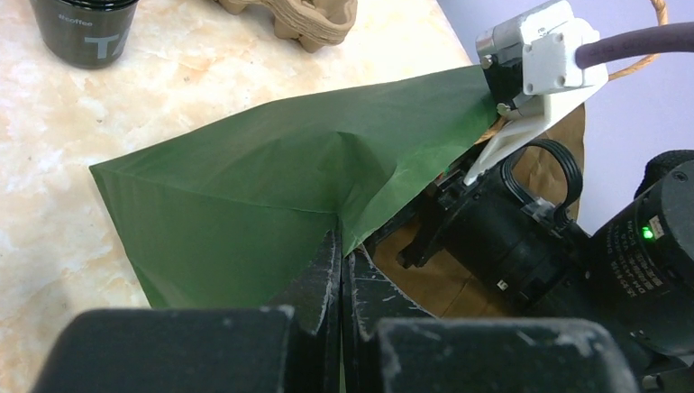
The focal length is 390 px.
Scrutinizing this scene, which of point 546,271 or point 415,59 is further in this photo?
point 415,59

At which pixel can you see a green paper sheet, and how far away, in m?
[251,192], 0.173 m

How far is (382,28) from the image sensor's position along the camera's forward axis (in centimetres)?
64.3

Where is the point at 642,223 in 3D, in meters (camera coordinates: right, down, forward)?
(0.102, 0.009, 0.135)

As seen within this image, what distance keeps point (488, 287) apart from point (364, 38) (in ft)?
1.621

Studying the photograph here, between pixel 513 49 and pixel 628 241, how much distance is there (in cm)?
8.3

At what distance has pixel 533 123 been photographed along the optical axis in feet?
0.527

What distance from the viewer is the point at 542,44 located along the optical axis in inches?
5.67

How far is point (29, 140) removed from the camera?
31.4 centimetres

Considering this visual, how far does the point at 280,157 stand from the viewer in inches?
6.78

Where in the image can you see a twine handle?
(660, 10)

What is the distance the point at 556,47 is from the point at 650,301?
97 mm

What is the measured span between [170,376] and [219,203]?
161mm

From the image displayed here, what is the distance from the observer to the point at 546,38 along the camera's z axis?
0.144m

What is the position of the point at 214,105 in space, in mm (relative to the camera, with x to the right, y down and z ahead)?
(-143, -98, 419)

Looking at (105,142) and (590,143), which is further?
(590,143)

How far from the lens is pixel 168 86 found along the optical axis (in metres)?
0.399

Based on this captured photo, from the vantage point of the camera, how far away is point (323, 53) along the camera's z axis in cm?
54.2

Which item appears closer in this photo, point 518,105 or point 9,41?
point 518,105
